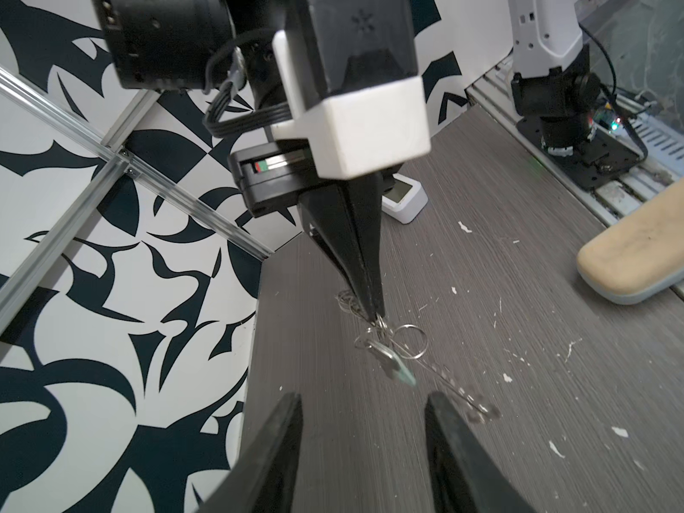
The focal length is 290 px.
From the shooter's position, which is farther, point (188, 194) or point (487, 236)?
point (188, 194)

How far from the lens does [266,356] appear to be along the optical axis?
2.205 feet

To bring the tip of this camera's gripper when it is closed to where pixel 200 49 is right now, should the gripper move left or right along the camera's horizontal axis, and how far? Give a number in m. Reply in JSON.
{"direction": "left", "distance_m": 0.081}

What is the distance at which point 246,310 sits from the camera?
2.671 feet

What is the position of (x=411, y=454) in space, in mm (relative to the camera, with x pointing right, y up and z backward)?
(93, -242, -380)

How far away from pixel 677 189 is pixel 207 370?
2.649ft

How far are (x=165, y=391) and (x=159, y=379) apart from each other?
0.024m

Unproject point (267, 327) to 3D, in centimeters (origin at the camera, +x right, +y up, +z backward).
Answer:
(-17.7, -16.1, -72.3)

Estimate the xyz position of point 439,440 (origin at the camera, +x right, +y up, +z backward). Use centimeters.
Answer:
(2.7, -4.7, -7.9)

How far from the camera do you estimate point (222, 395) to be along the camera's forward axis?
0.652m

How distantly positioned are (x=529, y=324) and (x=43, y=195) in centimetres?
83.3

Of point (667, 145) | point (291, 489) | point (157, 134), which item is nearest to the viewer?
point (291, 489)

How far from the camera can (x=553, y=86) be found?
0.334 m

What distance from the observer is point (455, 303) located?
43.5cm

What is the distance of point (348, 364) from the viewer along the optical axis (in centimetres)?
51.3

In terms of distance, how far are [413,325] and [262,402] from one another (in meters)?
0.357

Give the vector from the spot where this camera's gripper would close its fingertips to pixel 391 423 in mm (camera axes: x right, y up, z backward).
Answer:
(67, -176, -320)

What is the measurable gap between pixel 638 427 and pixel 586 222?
9.02 inches

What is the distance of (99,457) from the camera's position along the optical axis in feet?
1.541

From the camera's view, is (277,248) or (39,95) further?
(277,248)

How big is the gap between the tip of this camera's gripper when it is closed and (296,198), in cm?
9.9

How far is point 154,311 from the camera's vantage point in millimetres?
626

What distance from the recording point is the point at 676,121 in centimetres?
34.4

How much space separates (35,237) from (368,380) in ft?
1.990

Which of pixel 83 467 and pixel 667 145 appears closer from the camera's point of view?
pixel 667 145

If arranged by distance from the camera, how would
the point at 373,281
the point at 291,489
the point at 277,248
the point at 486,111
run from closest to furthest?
the point at 291,489 < the point at 373,281 < the point at 486,111 < the point at 277,248

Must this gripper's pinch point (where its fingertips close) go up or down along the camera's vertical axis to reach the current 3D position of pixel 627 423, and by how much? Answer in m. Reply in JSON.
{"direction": "down", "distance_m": 0.105}
